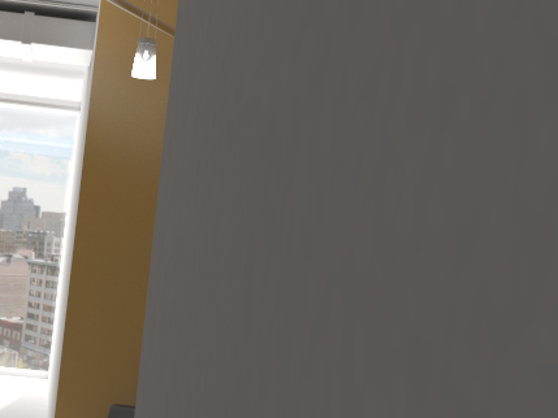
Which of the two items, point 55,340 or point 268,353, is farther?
point 55,340

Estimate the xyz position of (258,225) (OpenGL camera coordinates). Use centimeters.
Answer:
(-2, -2, -127)

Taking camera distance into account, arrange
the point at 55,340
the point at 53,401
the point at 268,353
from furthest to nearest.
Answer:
the point at 55,340 → the point at 53,401 → the point at 268,353

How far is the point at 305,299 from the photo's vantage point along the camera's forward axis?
3.32ft

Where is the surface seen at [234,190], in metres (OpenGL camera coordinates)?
(-0.06, 0.02, -1.46)

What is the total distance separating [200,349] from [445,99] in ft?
3.14

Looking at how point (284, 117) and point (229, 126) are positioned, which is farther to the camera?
point (229, 126)

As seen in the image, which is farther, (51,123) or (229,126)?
(51,123)

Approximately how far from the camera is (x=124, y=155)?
10348mm

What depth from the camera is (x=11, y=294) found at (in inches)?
715

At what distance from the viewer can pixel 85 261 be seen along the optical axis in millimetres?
10380

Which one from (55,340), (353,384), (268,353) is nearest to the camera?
(353,384)

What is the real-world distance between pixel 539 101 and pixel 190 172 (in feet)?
4.65

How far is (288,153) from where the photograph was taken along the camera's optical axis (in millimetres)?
1154

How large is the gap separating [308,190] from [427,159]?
32 cm

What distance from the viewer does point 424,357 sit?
0.69 metres

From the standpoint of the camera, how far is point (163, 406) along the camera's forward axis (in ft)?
6.49

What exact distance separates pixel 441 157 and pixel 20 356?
713 inches

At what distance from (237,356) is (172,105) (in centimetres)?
118

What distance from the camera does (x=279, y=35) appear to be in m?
1.27

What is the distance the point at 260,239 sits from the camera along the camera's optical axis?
1.25 metres

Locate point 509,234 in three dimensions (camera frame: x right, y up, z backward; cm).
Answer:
(11, -1, -59)

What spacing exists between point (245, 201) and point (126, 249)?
29.5ft
